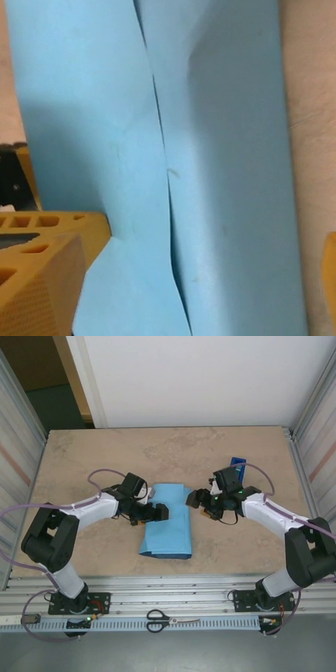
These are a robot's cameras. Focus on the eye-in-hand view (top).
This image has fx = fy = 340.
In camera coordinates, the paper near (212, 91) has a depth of 12.8cm.
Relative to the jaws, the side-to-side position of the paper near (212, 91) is 0.3cm to the right.
